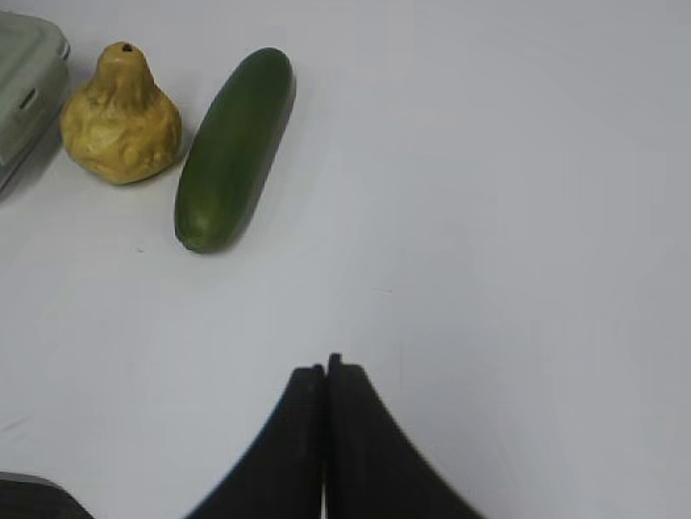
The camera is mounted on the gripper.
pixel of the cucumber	x=236, y=146
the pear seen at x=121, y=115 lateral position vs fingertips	119 mm left
